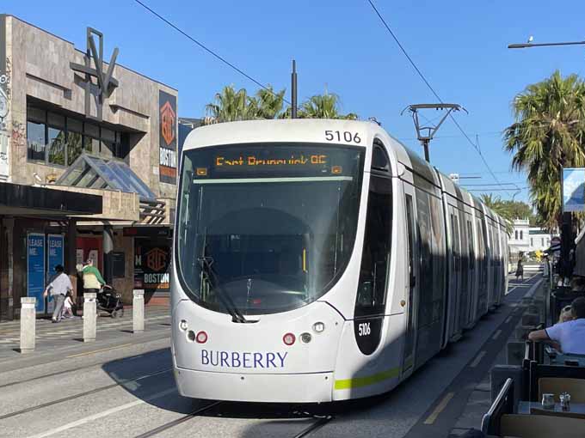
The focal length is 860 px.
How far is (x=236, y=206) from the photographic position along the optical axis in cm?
949

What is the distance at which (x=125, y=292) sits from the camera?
32831mm

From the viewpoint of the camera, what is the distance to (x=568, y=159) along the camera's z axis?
30381 mm

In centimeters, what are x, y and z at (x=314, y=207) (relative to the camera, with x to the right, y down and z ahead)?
(24, -13, 930)

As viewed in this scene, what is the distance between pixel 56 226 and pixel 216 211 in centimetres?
1900

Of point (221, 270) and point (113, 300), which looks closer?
point (221, 270)

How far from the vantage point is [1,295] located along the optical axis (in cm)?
2396

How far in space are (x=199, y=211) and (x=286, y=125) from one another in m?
1.43

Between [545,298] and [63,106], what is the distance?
1566cm

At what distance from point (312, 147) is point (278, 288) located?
1.71 metres

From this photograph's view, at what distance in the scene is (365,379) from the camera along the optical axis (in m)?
9.23

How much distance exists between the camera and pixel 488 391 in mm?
11409

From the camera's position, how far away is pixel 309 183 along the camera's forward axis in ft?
31.0

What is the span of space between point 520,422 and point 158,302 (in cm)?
2954

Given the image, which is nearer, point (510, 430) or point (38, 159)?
point (510, 430)

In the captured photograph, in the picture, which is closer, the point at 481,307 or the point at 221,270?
the point at 221,270

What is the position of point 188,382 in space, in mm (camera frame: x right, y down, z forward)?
(-1099, 1738, 9125)

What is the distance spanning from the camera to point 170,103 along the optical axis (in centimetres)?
3509

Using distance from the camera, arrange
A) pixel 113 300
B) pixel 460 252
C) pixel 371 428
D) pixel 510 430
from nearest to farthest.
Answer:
pixel 510 430 < pixel 371 428 < pixel 460 252 < pixel 113 300

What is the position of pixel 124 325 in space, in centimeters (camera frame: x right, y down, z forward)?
(-446, 284, 2281)

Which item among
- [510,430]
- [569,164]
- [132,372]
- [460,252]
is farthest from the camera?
[569,164]

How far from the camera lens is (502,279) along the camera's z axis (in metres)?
30.7

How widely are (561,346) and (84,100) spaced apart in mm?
22574
